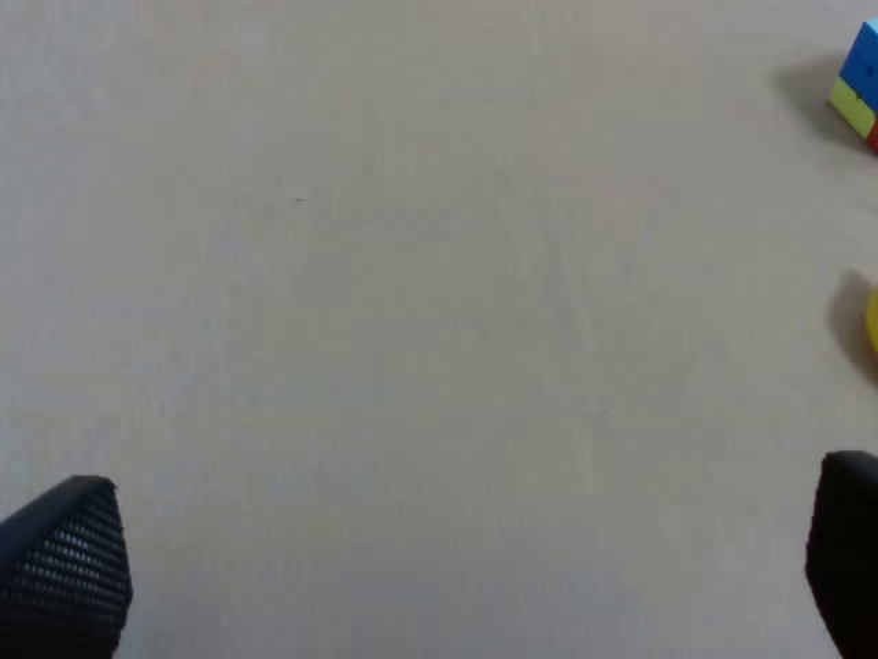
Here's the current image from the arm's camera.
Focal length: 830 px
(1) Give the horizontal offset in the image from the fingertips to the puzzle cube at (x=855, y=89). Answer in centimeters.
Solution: right: 23.0 cm
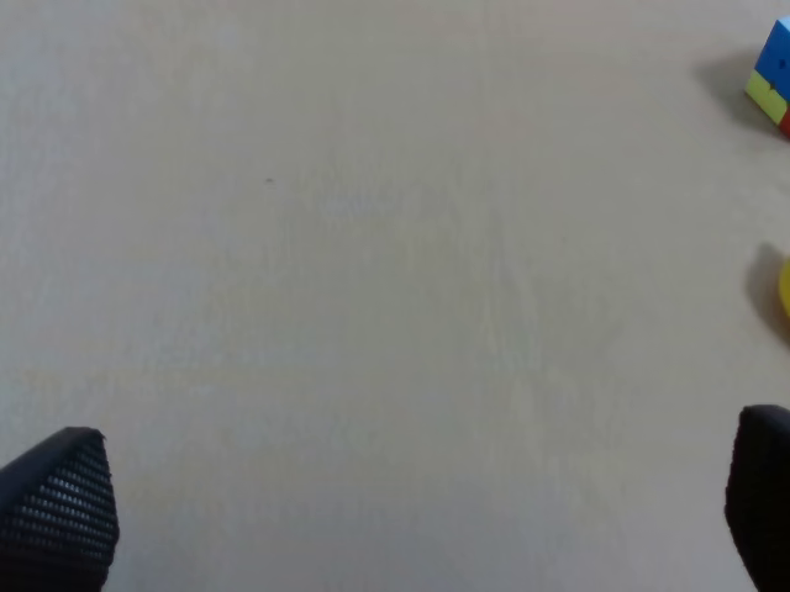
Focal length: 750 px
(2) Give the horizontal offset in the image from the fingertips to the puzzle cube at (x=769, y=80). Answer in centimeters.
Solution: right: 23.0 cm
